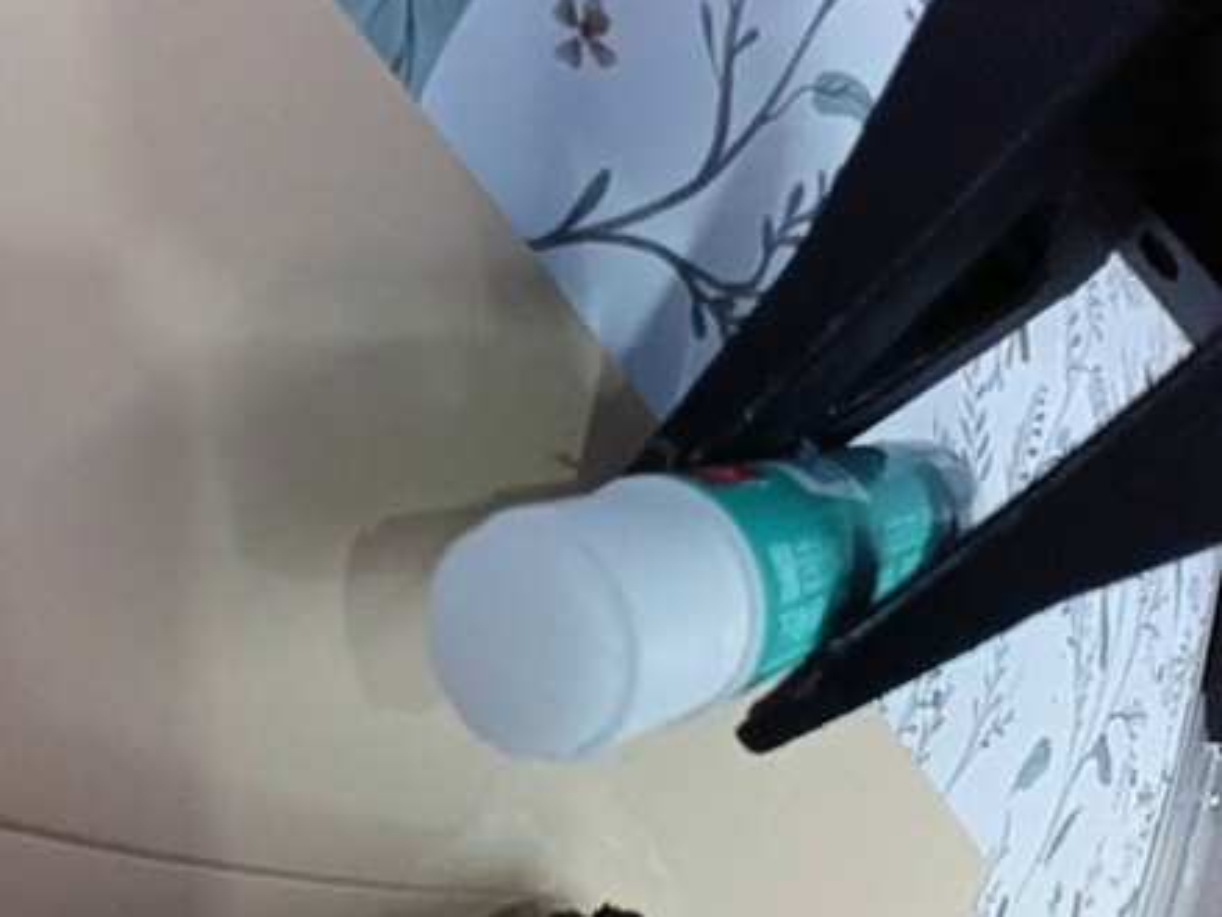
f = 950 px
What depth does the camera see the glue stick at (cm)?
5.8 cm
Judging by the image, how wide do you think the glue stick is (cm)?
1.7 cm
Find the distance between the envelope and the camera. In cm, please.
6.8 cm
